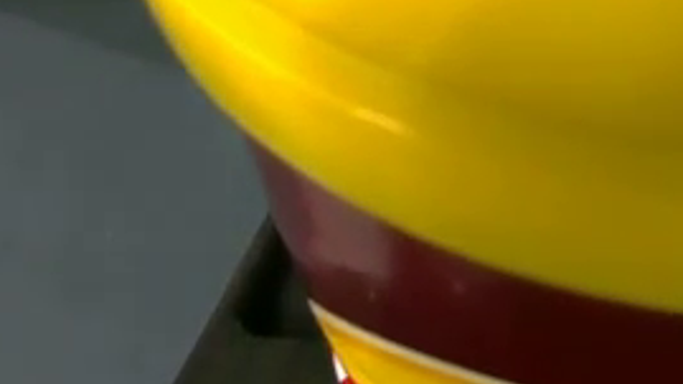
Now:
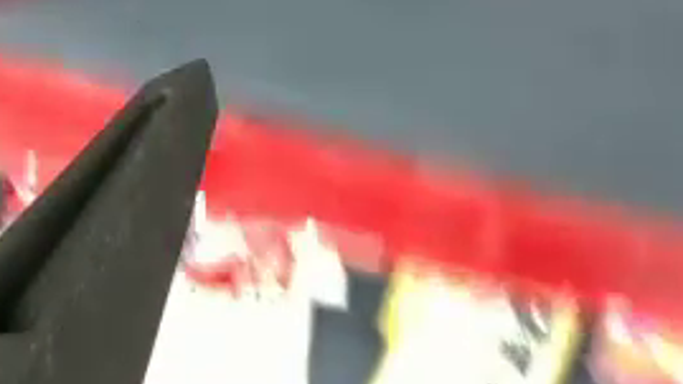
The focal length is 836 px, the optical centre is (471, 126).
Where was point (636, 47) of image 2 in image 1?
out of view
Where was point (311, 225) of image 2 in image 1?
out of view
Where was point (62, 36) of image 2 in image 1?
out of view
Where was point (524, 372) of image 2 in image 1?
out of view
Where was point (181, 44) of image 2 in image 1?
out of view
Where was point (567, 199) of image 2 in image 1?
out of view
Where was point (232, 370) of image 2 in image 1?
out of view
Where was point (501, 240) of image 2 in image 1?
out of view
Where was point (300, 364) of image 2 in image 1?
out of view
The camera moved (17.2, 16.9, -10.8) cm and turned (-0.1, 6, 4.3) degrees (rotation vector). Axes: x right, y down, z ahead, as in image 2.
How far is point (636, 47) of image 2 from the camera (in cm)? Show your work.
In image 1: out of view, so can't triangulate
Depth ≈ 32.7 cm
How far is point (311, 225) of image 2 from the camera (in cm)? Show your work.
In image 1: out of view, so can't triangulate
Depth ≈ 29.5 cm
